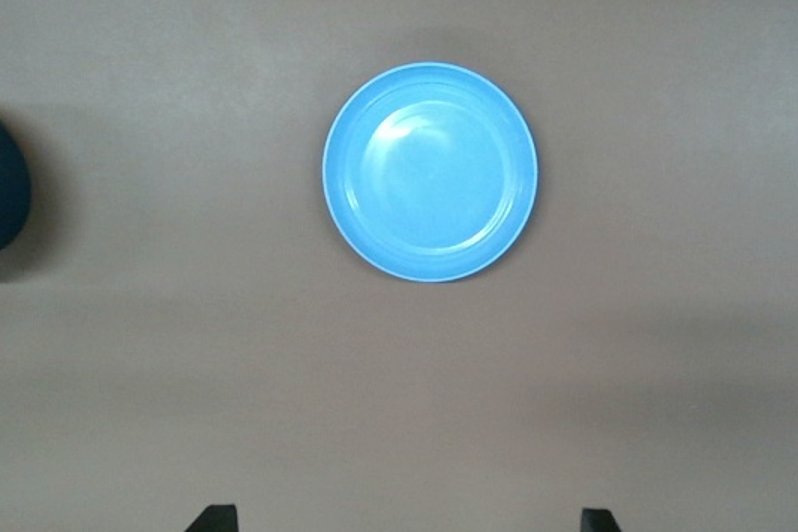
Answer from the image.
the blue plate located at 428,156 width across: 7.8 inches
